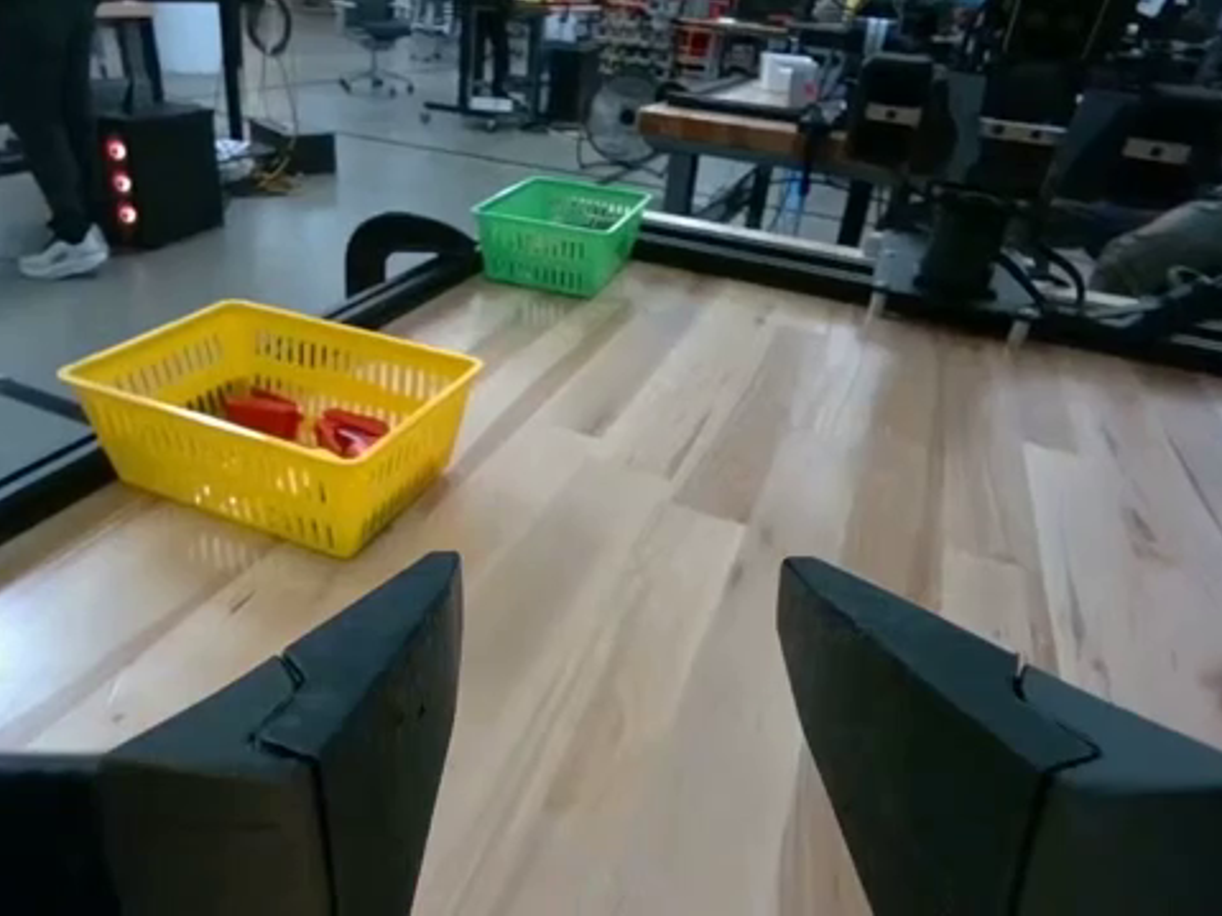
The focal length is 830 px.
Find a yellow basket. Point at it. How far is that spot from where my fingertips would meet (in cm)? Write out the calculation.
Where the fingertips would meet: pixel (628, 610), depth ≈ 11.0 cm
Yellow basket: pixel (378, 384), depth ≈ 42.0 cm
Ahead = object depth − fingertip depth = 42.0 − 11.0 = 31.0 cm
Right of the fingertips ≈ -9.8 cm
Down from the fingertips ≈ -6.1 cm
Straight-line distance = √(ahead² + right² + down²) = √(31.0² + (-9.8)² + (-6.1)²) = 33.1 cm
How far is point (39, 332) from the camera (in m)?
2.522
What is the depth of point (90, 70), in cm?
295.1
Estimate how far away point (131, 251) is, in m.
3.193
